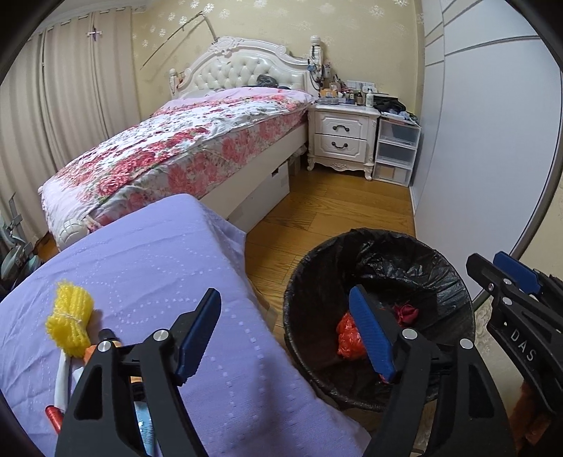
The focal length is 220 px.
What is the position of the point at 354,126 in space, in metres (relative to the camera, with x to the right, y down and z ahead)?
(0.511, -0.800, 1.368)

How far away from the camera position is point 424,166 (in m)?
1.129

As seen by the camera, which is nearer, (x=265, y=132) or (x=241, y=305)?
(x=241, y=305)

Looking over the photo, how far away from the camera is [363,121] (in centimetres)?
132.0

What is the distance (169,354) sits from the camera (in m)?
0.064

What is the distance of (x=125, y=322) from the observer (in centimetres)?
15.4

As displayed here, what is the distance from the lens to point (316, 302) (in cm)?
30.8

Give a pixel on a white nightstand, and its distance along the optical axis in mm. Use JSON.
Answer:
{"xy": [341, 137], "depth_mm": 1456}

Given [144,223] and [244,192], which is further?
[244,192]

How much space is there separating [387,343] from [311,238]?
108.8cm

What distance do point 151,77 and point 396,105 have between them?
10.223ft

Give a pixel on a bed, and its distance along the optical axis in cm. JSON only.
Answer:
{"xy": [183, 141], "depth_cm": 63.6}

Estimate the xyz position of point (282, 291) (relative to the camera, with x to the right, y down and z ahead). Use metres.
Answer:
(-0.010, 0.242, 0.918)

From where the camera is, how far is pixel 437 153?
2.781ft

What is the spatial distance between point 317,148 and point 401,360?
171.7 centimetres

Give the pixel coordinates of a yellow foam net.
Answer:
(70,313)

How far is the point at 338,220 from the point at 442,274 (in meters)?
1.000

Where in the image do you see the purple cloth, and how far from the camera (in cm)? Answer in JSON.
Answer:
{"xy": [148, 253], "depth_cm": 22.1}

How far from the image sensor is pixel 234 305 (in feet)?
0.558

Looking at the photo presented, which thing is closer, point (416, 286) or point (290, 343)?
point (290, 343)

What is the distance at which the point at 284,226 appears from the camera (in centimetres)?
123.6
